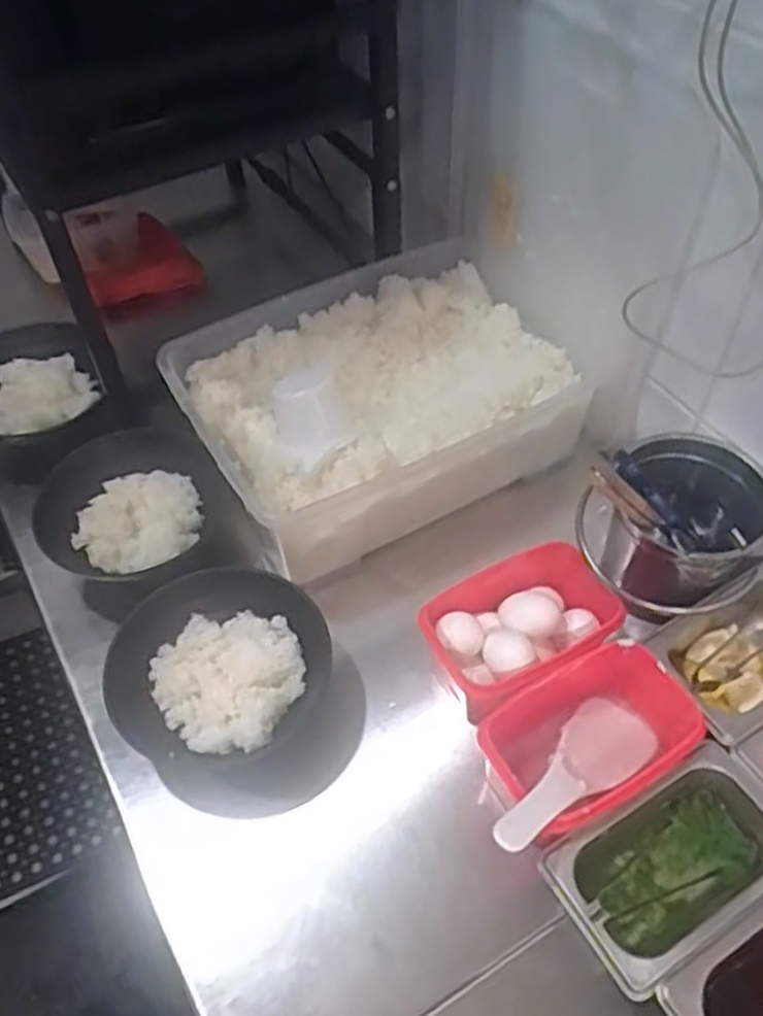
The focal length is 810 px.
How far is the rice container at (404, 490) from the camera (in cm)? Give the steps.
Edge pixels: (263, 547), (592, 387)
Actual size ≈ 38.4 cm
Size in pixels = √((592 - 263)² + (547 - 387)²) = 366 px
Depth = focal length · actual size / size in pixels = 810 · 38.4 / 366 = 85.0 cm
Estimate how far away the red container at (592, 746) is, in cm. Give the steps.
Edge pixels: (492, 836), (703, 716)
Actual size ≈ 19.1 cm
Size in pixels = √((703 - 492)² + (836 - 716)²) = 243 px
Depth = focal length · actual size / size in pixels = 810 · 19.1 / 243 = 63.7 cm
